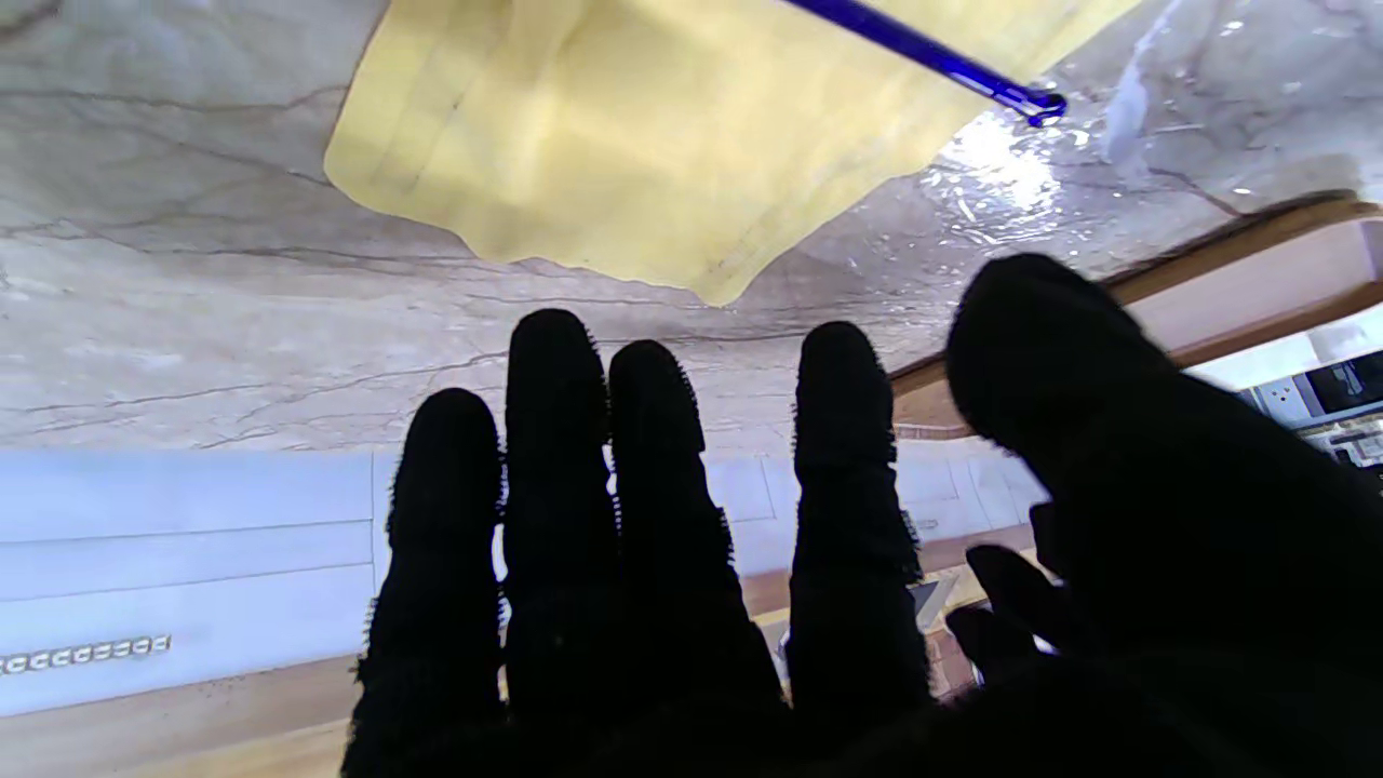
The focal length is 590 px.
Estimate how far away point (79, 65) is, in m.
0.110
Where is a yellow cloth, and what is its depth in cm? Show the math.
Location: (631, 138)
Edge pixels: (356, 75), (884, 179)
Span in the image = √((884 - 356)² + (179 - 75)²) = 538 px
Actual span ≈ 14.3 cm
Distance from the camera = focal length · actual span / span in the image = 590 · 14.3 / 538 = 15.7 cm
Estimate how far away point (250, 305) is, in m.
0.193
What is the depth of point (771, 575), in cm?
53.9
